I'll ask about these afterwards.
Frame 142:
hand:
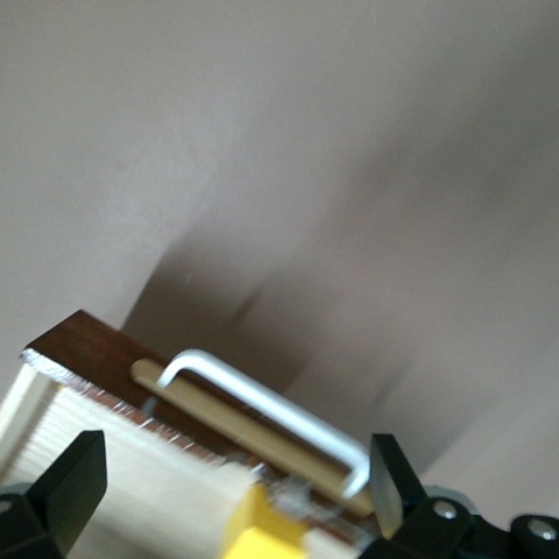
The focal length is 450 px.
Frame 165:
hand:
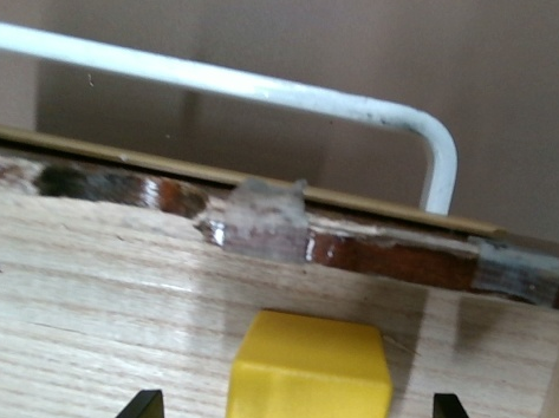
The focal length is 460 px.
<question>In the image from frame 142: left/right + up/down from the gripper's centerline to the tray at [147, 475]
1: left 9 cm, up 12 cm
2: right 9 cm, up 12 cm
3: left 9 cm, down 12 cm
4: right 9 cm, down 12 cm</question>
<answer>3: left 9 cm, down 12 cm</answer>
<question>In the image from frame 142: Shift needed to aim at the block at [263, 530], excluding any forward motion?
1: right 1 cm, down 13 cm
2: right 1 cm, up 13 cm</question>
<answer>1: right 1 cm, down 13 cm</answer>
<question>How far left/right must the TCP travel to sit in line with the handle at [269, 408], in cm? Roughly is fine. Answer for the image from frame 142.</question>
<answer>Right 1 cm.</answer>
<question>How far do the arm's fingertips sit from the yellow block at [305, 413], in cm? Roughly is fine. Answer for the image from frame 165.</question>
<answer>3 cm.</answer>
